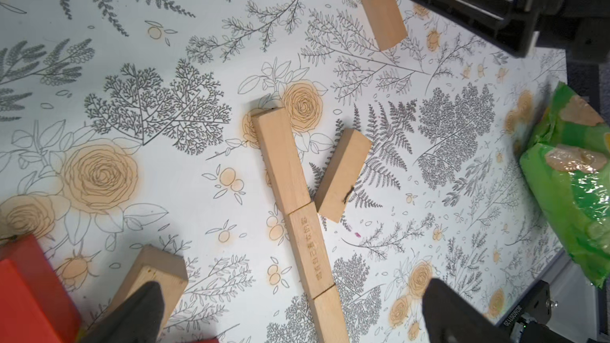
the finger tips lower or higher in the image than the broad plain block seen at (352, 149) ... lower
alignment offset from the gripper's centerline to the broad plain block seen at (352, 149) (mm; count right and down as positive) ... (56, 24)
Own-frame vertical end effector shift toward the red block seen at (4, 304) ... down
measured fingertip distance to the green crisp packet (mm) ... 420
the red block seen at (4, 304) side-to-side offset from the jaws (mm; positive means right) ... -135
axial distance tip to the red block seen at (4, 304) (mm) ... 18
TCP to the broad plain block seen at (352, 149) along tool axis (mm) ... 143
